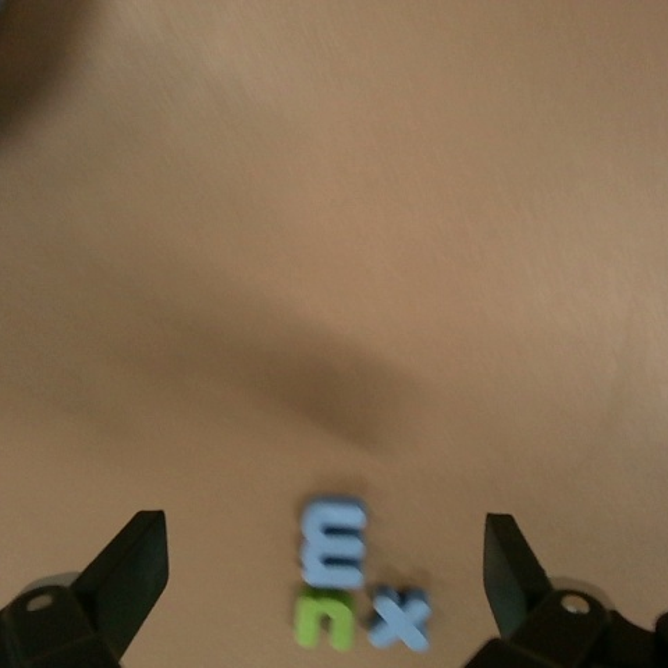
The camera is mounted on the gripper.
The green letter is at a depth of 217 millimeters.
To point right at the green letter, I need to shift 7 millimeters left and 49 millimeters down.
